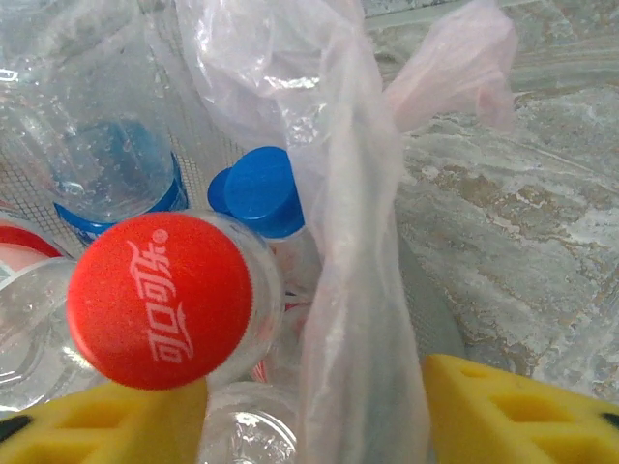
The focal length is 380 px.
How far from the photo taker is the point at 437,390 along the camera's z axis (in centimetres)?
8.4

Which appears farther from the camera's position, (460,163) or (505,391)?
(460,163)

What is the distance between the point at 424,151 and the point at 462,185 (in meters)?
0.06

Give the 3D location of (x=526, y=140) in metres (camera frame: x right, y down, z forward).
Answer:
(0.189, -0.081, 0.329)

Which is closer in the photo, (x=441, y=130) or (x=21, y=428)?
(x=21, y=428)

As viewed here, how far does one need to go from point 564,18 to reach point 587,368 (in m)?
0.31

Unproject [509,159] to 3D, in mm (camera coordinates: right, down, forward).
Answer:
(175, -65, 331)

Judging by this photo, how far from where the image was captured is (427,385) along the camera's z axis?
90 mm

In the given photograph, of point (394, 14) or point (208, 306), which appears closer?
point (208, 306)

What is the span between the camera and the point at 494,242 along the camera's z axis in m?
0.31

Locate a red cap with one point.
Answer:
(160, 301)

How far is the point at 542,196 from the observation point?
308 mm

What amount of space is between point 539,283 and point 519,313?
0.090 ft

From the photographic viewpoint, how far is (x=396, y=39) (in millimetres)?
443

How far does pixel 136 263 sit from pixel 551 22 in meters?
0.44

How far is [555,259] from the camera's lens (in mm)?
288

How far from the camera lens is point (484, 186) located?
0.33 meters

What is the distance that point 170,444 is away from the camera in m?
0.07

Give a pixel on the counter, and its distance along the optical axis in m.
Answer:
[522,222], 0.308 m
